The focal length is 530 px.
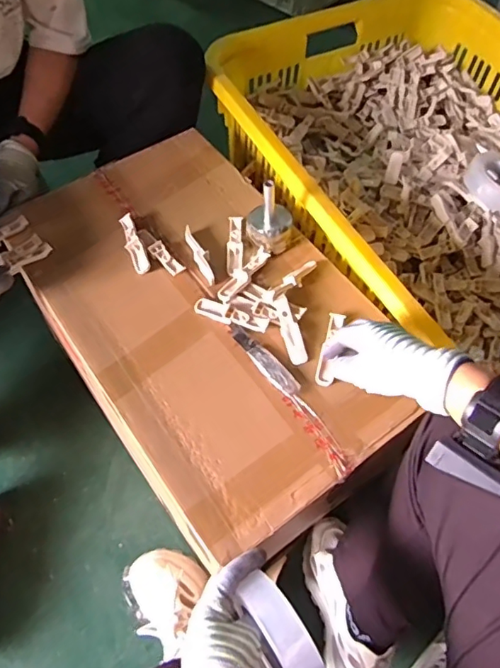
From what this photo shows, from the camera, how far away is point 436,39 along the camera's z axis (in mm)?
1101

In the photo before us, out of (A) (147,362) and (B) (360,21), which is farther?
(B) (360,21)

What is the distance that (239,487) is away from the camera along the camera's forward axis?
0.58m

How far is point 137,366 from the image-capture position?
0.65m

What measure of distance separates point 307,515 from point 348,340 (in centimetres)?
34.5

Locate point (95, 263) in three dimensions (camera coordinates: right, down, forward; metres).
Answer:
(-0.212, -0.097, 0.725)

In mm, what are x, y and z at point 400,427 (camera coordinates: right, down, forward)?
(176, 109, 614)

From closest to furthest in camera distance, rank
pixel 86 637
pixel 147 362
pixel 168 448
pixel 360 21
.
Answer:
pixel 168 448 < pixel 147 362 < pixel 86 637 < pixel 360 21

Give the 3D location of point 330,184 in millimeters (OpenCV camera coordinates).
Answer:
(135, -251, 882)

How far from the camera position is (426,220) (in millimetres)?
882

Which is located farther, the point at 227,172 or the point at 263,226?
the point at 227,172

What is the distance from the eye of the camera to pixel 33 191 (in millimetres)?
806

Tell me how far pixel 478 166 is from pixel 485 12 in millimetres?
373

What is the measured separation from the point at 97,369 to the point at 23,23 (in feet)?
1.90

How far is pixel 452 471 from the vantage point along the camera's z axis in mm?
466

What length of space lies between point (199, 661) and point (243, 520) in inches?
5.53

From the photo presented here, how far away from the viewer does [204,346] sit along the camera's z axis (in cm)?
67.0

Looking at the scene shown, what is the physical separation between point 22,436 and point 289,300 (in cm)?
59.0

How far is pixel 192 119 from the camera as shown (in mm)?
866

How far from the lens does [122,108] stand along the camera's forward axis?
2.886ft

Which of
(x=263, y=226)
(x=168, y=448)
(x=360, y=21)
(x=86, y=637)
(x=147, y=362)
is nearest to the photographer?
(x=168, y=448)

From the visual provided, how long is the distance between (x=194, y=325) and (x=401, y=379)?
0.29 meters
